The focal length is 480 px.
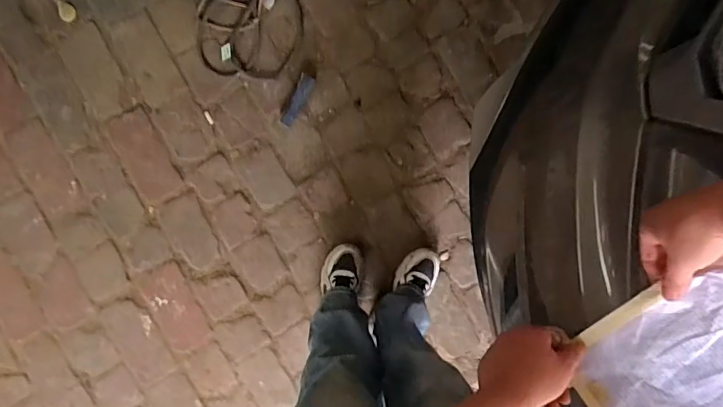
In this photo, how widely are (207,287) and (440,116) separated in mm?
742

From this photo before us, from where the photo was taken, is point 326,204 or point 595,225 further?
point 326,204

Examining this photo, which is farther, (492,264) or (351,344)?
(351,344)

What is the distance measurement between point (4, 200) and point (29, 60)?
1.105 feet

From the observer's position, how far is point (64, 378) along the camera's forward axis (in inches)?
49.45

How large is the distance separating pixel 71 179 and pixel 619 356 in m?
1.24

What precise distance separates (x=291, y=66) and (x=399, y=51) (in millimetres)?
277

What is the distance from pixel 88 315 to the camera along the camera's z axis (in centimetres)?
119.1

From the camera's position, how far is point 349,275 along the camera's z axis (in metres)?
1.21

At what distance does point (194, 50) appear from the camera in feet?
3.87

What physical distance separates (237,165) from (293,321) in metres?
0.42

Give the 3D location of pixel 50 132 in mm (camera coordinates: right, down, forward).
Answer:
(-764, -175, 1189)

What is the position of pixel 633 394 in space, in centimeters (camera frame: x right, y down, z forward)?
(26.8, 18.8, 47.6)

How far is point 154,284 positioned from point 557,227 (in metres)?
1.00

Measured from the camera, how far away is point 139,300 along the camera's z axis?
1204mm

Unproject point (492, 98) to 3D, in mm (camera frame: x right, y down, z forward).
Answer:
(243, -195, 895)

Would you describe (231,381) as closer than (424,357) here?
No

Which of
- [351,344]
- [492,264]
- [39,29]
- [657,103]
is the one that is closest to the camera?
[657,103]

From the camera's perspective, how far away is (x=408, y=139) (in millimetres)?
1239

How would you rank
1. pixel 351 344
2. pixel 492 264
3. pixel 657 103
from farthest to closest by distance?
pixel 351 344 → pixel 492 264 → pixel 657 103

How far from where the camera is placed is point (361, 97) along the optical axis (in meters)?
1.23

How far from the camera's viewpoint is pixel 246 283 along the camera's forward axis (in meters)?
1.25

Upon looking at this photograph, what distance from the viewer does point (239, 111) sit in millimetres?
1203
